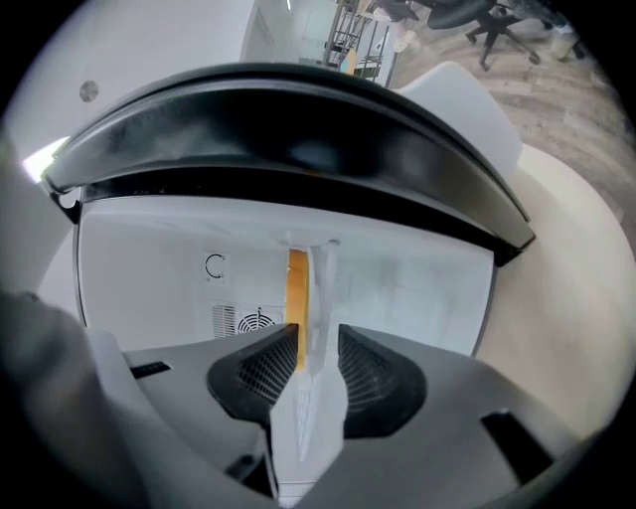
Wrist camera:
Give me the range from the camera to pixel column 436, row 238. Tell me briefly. 0.093 meters or so.
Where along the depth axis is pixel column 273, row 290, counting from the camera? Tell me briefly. 0.274 meters or so.
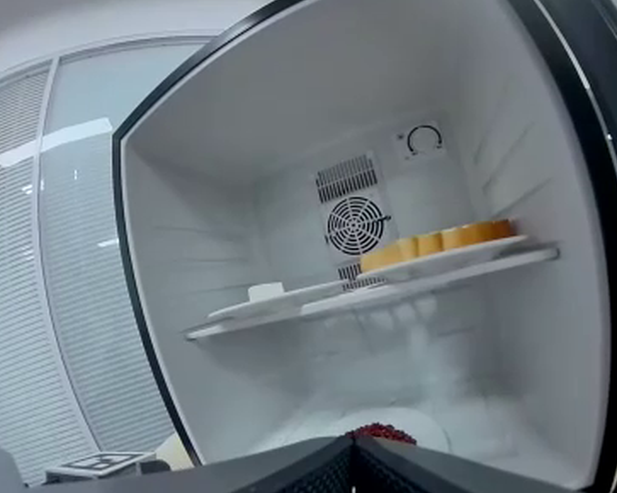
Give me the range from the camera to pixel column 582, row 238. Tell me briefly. 0.101 meters or so.
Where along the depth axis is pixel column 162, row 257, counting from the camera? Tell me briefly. 0.287 meters or so.
